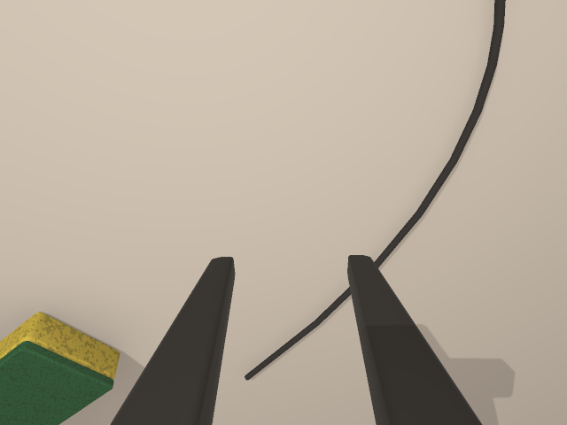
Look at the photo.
What's the spatial distance between the spot at pixel (72, 320) and the sponge @ (51, 372)?
(a) 0.029 metres (b) 0.014 metres (c) 0.007 metres (d) 0.003 metres
Answer:
a
What distance is the sponge @ (51, 372) from the camera at?
(a) 0.216 metres (b) 0.366 metres (c) 0.621 metres (d) 1.053 metres
Answer:
a
Distance of the spot at pixel (283, 108) from the lens?
(a) 0.179 metres (b) 0.089 metres (c) 0.126 metres (d) 0.254 metres
Answer:
a
What distance is the spot at pixel (500, 18) from the camera at?
(a) 0.354 metres (b) 0.079 metres (c) 0.037 metres (d) 0.167 metres
Answer:
d
Tell me the distance between the camera and the spot at pixel (47, 40).
(a) 0.250 metres (b) 0.150 metres
Answer:
b
Work out how far the spot at pixel (111, 369) is from the spot at pixel (500, 18).
(a) 0.451 metres (b) 0.273 metres
Answer:
b
